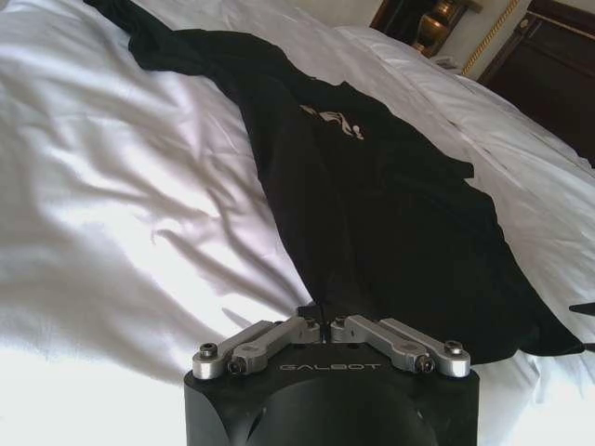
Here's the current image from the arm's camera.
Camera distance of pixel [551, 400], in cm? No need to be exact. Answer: About 44 centimetres from the camera.
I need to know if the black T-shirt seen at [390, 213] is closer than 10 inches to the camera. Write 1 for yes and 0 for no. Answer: 0
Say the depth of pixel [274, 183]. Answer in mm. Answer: 350 millimetres from the camera.
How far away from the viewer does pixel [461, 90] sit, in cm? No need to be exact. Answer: Approximately 127 centimetres.
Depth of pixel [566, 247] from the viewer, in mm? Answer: 720 millimetres, roughly.
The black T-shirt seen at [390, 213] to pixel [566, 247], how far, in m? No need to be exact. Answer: Close to 0.47 metres.
